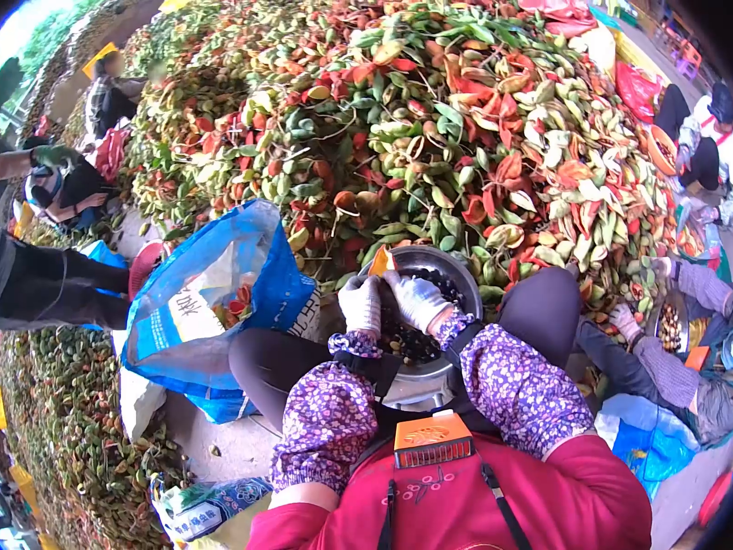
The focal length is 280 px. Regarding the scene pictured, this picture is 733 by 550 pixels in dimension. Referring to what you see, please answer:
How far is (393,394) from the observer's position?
79.8 centimetres

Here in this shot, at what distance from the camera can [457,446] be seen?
0.24m

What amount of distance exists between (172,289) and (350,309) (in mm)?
365

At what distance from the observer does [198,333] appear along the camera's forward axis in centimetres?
52.8

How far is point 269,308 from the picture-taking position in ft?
1.64

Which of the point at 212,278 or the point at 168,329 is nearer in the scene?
the point at 168,329

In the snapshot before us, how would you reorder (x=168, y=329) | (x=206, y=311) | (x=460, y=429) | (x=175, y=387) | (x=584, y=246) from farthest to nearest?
(x=584, y=246)
(x=206, y=311)
(x=168, y=329)
(x=175, y=387)
(x=460, y=429)

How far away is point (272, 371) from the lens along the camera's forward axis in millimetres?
431

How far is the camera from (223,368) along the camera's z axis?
491 mm

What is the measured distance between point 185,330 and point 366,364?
40.5cm

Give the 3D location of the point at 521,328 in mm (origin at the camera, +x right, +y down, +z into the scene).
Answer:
(258, 86, 411)

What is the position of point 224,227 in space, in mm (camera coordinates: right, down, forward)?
(-287, -99, 517)

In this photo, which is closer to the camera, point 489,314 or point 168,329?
point 168,329

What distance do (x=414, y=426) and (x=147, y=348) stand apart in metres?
0.51

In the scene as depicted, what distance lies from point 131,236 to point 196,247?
50.08 inches

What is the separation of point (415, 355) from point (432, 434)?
0.49 meters

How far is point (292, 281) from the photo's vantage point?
0.53 metres

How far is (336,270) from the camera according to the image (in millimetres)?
843

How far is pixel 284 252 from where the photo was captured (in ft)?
1.72

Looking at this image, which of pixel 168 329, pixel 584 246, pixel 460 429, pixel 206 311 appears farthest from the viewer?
pixel 584 246

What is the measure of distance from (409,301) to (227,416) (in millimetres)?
737

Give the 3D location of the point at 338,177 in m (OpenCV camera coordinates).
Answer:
(-0.081, -0.290, 0.801)
